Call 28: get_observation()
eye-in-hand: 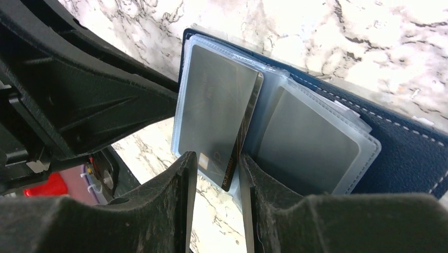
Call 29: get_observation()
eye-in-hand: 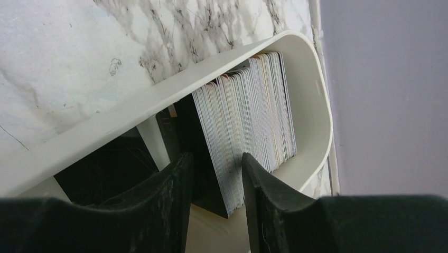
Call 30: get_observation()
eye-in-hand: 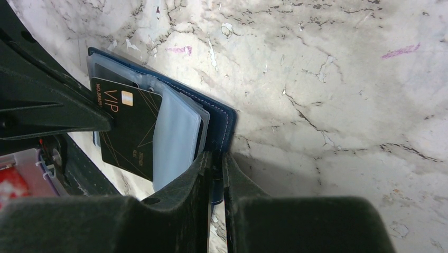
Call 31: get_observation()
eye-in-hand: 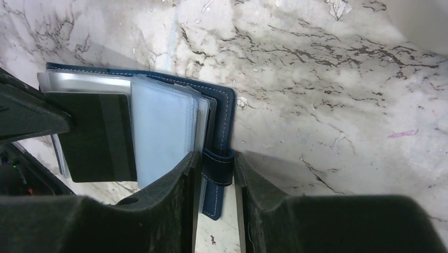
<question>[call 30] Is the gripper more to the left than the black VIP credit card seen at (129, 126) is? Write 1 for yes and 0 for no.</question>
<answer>0</answer>
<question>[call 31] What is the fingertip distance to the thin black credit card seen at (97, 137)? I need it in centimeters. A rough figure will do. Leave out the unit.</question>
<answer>10</answer>
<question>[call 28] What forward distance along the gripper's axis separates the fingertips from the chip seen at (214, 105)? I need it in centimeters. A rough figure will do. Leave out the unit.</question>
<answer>2</answer>
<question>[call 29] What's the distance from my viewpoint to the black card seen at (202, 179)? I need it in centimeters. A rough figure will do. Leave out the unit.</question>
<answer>15</answer>
